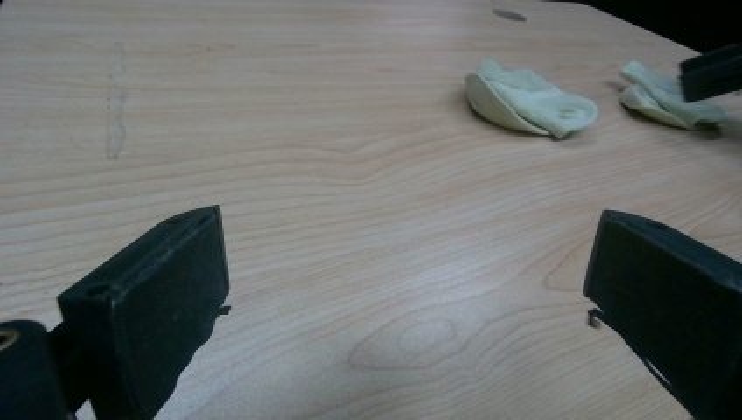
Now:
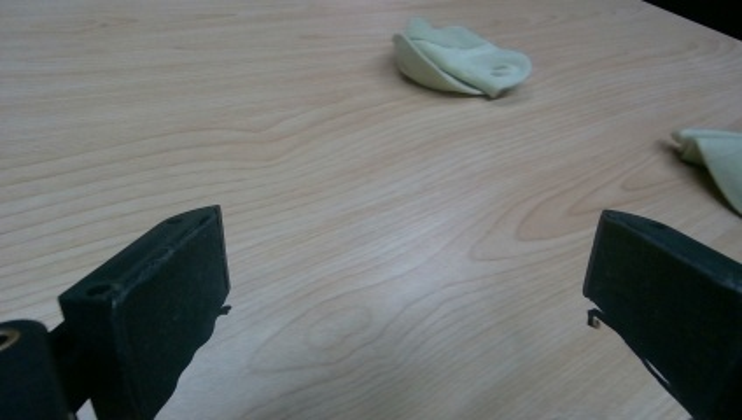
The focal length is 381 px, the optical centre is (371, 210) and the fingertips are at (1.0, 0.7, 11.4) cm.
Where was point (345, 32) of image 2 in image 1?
[418, 68]
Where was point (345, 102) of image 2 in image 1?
[422, 132]
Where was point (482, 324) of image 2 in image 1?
[556, 349]
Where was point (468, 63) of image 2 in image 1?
[535, 105]
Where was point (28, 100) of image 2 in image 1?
[151, 110]
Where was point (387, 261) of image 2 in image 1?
[468, 281]
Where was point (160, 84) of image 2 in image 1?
[257, 104]
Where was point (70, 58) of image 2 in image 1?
[183, 76]
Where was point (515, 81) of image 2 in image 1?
[582, 124]
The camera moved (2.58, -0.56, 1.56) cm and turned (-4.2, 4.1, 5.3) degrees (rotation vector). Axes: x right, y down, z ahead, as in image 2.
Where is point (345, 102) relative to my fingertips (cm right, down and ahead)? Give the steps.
Match in image 1: (422, 132)
Lens distortion: small
Corrected for the turn = (422, 132) rotated by (4.2, -4.1, -5.3) degrees = (386, 100)
Parallax in x = 386 - 345 = 41 px
Pixels from centre = 386 - 371 = 15 px
Depth = (focal length * move right - pixels from centre * move ahead) / parallax = (381 * 2.58 - 15 * 1.56) / 41 = (982.98 - 23.4) / 41 = 959.58 / 41 = 23.4 cm
Right of the camera = (x - centre x) * depth / focal length = (345 - 371) * 23.4 / 381 = -1.6 cm
Down from the camera = (y - centre y) * depth / focal length = (102 - 210) * 23.4 / 381 = -6.6 cm
Offset = (right, down, depth) - fingertips = (-1.6, -6.6, 23.4) - (1.0, 0.7, 11.4) = (-2.6, -7.3, 12.0) cm
Would the fingertips close on that exact spot? no
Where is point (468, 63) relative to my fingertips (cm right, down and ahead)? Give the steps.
Match in image 1: (535, 105)
Lens distortion: small
Corrected for the turn = (535, 105) rotated by (4.2, -4.1, -5.3) degrees = (496, 64)
Parallax in x = 496 - 468 = 28 px
Pixels from centre = 496 - 371 = 125 px
Depth = (focal length * move right - pixels from centre * move ahead) / parallax = (381 * 2.58 - 125 * 1.56) / 28 = (982.98 - 195) / 28 = 787.98 / 28 = 28.1 cm
Right of the camera = (x - centre x) * depth / focal length = (468 - 371) * 28.1 / 381 = 7.2 cm
Down from the camera = (y - centre y) * depth / focal length = (63 - 210) * 28.1 / 381 = -10.8 cm
Offset = (right, down, depth) - fingertips = (7.2, -10.8, 28.1) - (1.0, 0.7, 11.4) = (6.2, -11.5, 16.7) cm
Would the fingertips close on that exact spot? no
